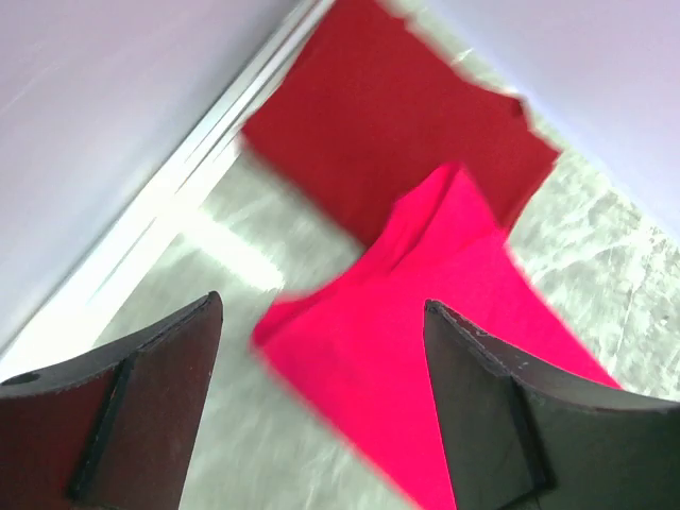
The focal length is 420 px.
The crimson shirt seen at 393,345 is how far from the camera?
A) 15.5 inches
B) 7.4 inches
A) 15.5 inches
how about point 610,128, is it farther than 40 inches from the camera
A) Yes
B) No
B) No
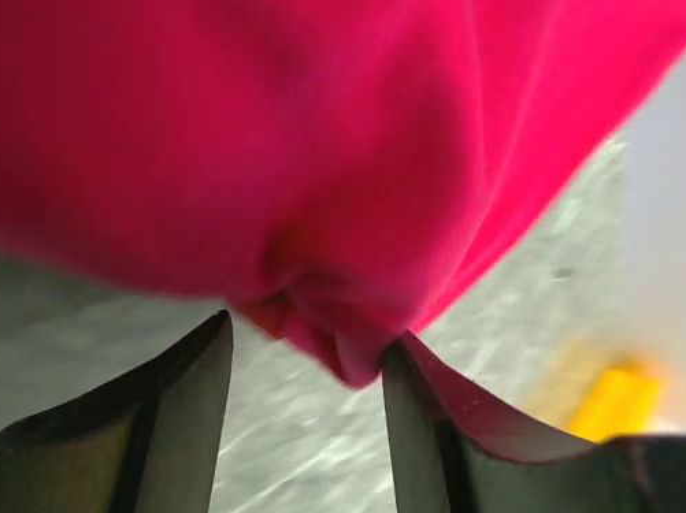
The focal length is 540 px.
Point 343,110 is how far from the camera?
A) 17.9 inches
B) 5.1 inches
C) 9.5 inches
D) 2.7 inches
B) 5.1 inches
how about the crimson cloth seen at 303,111, is it farther than 10 inches from the camera
A) No
B) Yes
A) No
